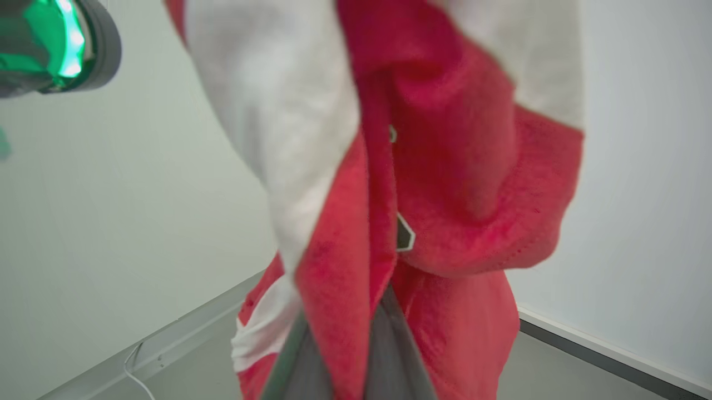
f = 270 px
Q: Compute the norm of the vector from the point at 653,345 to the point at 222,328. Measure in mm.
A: Close to 968 millimetres.
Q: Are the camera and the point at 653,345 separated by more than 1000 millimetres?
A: no
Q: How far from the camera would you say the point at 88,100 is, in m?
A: 0.454 metres, roughly.
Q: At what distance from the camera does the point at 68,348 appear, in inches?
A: 18.5 inches.
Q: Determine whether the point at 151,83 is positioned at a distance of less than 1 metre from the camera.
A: yes
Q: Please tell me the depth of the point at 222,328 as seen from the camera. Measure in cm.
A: Its depth is about 70.7 centimetres.
